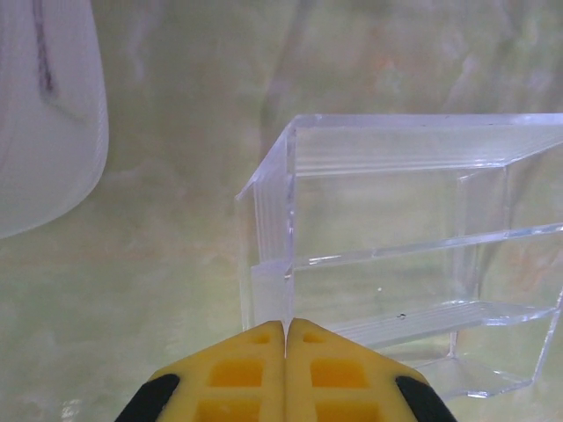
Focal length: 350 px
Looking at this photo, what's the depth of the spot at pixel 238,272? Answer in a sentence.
In camera coordinates, the spot at pixel 238,272 has a depth of 14.9 cm.
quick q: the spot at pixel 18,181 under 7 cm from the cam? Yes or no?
no
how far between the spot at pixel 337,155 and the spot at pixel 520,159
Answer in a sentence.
The distance from the spot at pixel 337,155 to the spot at pixel 520,159 is 10.7 cm.
